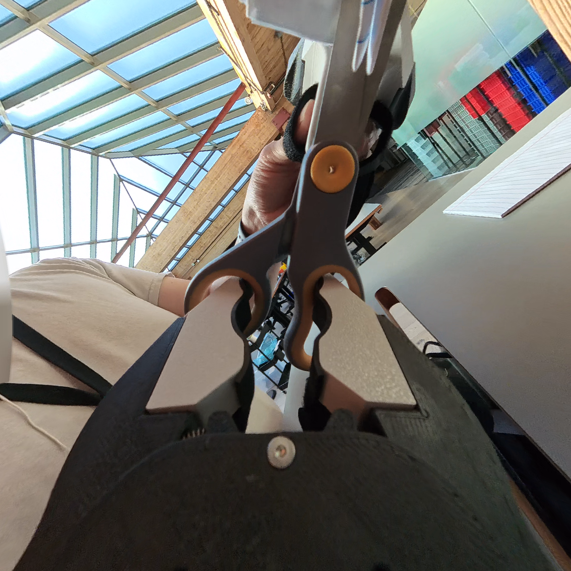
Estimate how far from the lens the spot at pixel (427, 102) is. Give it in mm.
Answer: 3242 millimeters from the camera.
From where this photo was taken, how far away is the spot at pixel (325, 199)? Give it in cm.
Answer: The spot at pixel (325, 199) sits about 10.4 centimeters away.
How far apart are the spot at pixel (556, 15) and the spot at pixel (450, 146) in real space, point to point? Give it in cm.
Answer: 442.0 centimeters or so.
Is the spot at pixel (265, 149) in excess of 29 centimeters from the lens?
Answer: No
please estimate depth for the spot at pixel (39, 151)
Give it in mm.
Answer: 4882 millimeters, roughly.
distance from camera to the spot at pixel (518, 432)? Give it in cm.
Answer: Its depth is about 11.2 centimeters.
